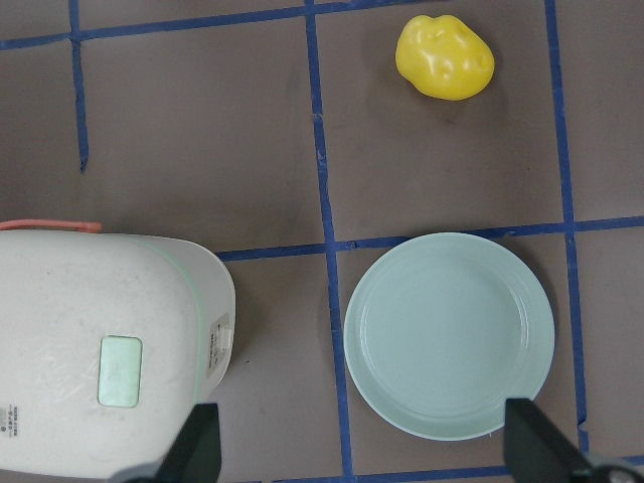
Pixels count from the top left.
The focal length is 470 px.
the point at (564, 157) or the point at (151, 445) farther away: the point at (564, 157)
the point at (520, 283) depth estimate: 45.8 cm
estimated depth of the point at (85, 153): 48.6 cm
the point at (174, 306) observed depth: 30.5 cm
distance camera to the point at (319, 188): 47.7 cm
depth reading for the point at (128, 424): 29.8 cm
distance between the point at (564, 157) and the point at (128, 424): 45.0 cm
